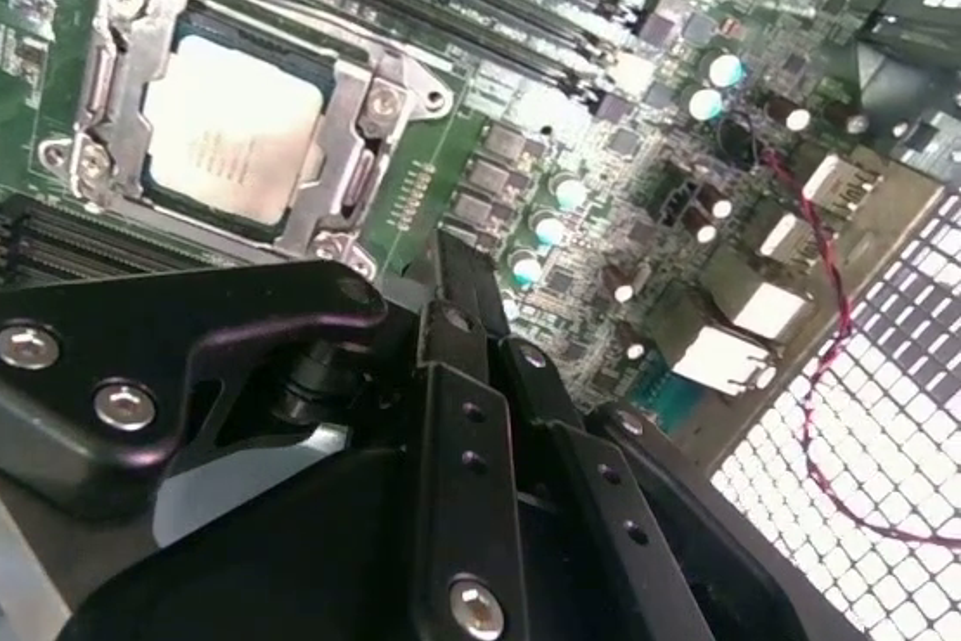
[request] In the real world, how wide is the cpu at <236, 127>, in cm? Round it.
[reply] Approx. 4 cm
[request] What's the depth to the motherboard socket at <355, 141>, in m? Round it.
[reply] Approx. 0.19 m
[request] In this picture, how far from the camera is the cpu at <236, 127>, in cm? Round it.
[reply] Approx. 19 cm
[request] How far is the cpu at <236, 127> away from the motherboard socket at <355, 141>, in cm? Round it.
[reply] Approx. 3 cm
